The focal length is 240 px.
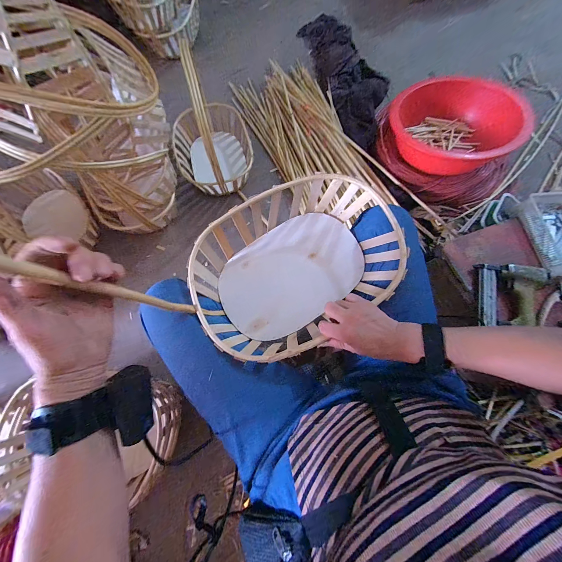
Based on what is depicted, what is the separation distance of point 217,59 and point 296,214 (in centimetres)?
128.9

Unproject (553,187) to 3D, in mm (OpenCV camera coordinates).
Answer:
(1234, -423, 1092)

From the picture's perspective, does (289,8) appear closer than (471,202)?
No

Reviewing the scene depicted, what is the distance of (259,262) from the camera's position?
54.0 centimetres

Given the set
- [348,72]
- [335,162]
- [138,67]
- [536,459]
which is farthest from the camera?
[348,72]

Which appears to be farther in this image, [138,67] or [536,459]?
[138,67]

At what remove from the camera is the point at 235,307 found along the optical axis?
0.515 meters

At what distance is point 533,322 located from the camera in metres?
0.600

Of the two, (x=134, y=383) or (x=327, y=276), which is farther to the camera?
(x=327, y=276)

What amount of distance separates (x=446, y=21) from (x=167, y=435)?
271.6cm

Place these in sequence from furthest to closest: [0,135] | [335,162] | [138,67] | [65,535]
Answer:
[335,162] → [138,67] → [0,135] → [65,535]

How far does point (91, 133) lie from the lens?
1.682 ft

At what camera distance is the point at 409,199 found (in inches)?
36.88

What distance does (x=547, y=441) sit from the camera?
559 millimetres

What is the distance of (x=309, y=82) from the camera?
1.135 metres

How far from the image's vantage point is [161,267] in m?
0.945

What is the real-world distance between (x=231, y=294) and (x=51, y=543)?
1.254ft

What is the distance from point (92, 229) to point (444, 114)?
4.843 feet

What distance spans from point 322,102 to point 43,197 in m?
1.286

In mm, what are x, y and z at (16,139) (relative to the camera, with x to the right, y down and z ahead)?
(-526, -282, 479)

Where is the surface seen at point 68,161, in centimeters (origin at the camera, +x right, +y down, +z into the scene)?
(-47.1, -26.4, 53.3)

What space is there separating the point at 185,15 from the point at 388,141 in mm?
1148

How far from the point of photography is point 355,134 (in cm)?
101.1
